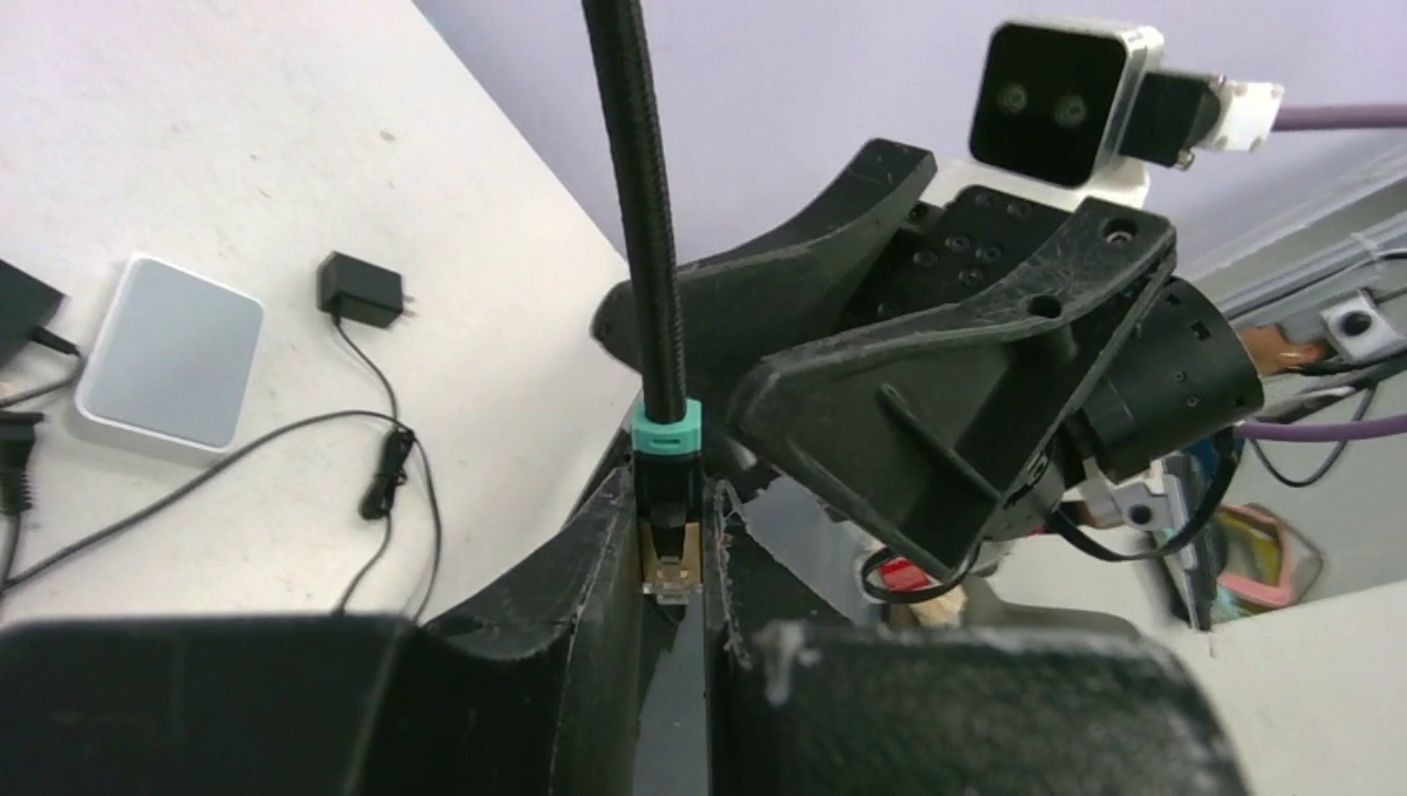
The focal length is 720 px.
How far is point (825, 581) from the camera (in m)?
0.851
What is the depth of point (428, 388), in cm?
51.7
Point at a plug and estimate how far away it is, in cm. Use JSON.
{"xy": [359, 289], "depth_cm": 47.5}
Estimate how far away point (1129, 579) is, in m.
2.512
